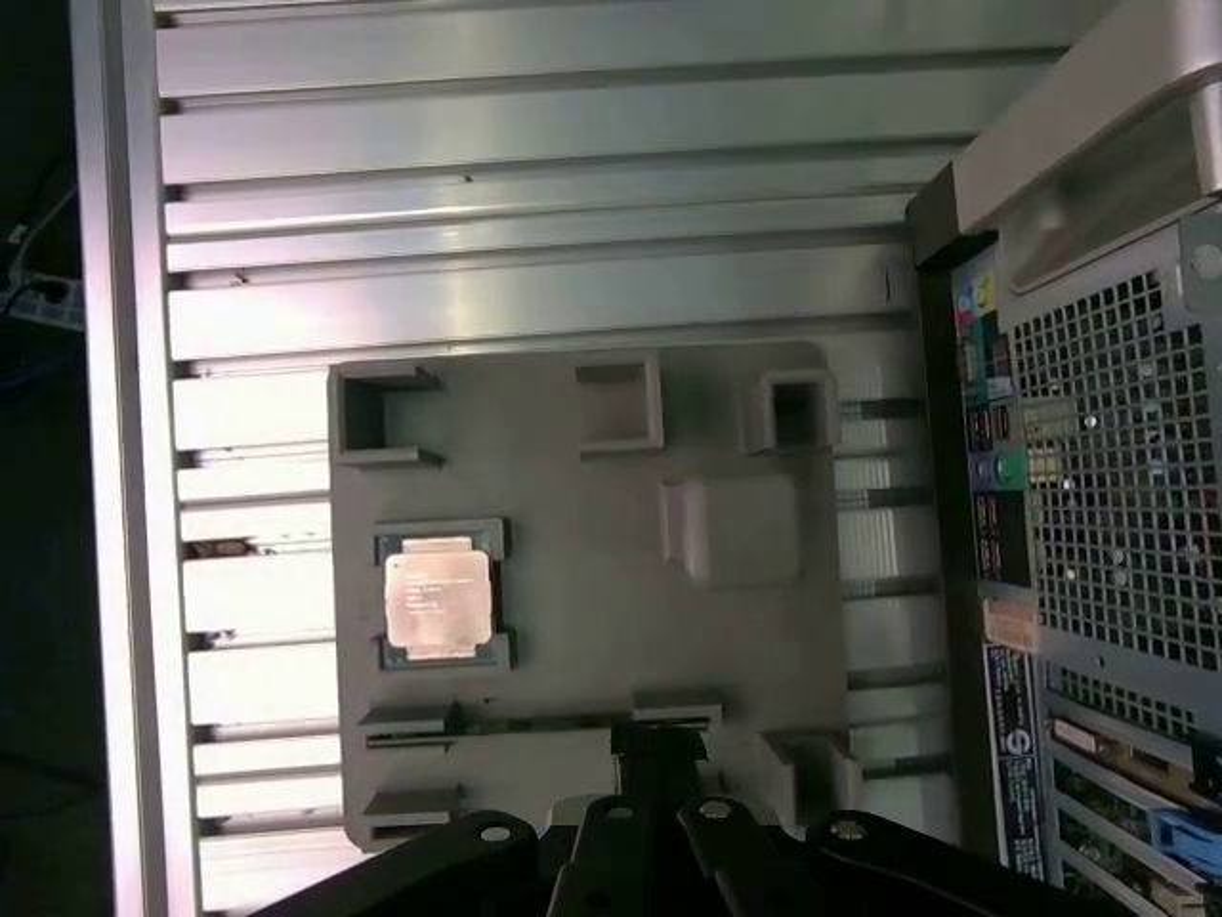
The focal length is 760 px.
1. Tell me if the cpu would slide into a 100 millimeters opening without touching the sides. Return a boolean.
True
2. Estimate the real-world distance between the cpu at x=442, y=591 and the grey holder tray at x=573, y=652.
Approx. 62 millimeters
